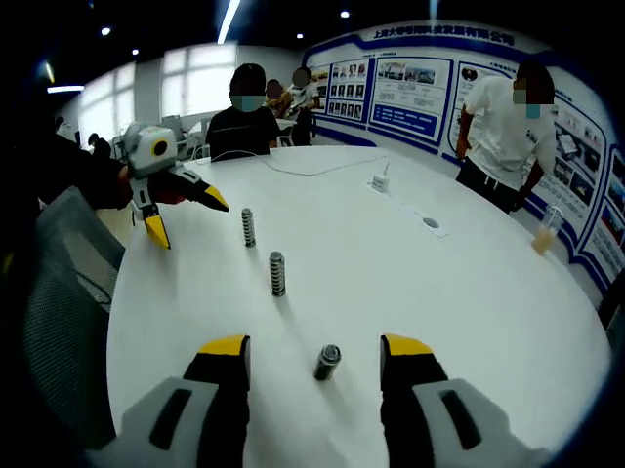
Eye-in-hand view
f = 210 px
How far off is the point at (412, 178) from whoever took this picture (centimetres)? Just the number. 65.3
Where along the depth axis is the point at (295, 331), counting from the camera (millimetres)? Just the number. 194
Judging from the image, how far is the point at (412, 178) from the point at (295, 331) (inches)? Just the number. 26.1
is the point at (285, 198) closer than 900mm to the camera yes
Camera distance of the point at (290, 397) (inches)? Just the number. 5.4
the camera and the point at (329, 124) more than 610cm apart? no
